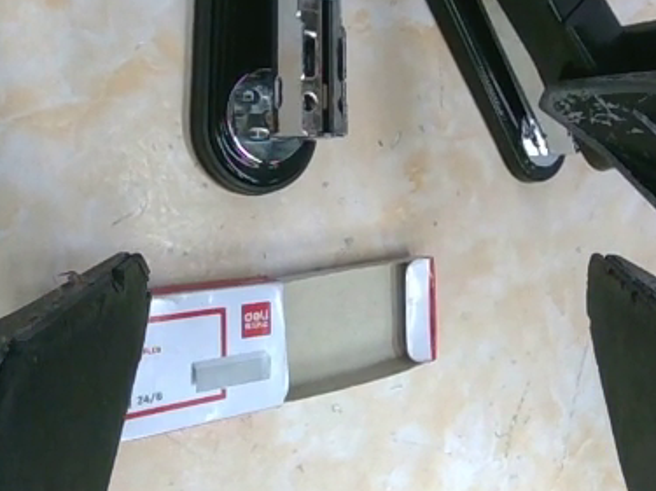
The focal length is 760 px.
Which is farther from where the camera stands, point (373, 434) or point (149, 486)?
point (373, 434)

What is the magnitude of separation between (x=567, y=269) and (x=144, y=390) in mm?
201

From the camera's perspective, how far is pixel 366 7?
0.846 feet

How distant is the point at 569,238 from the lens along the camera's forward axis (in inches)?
13.08

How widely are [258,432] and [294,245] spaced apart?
0.198ft

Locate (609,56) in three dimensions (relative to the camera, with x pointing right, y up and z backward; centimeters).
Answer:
(9.7, 6.5, -25.1)

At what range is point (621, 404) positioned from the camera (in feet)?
0.42

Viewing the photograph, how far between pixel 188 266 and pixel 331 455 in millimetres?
87

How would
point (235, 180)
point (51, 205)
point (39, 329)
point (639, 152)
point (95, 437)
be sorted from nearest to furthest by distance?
point (39, 329) < point (95, 437) < point (51, 205) < point (235, 180) < point (639, 152)

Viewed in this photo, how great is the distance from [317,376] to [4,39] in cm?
14.1

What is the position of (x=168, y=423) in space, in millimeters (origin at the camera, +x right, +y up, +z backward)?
(-44, -49, -216)

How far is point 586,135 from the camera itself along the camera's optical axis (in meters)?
0.26

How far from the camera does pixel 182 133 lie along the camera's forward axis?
8.77 inches

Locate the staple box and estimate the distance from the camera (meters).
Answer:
(286, 343), 0.236 meters

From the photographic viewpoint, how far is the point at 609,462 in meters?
0.36

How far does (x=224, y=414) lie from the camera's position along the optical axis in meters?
0.23

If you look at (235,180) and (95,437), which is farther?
(235,180)

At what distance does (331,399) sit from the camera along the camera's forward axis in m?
0.26
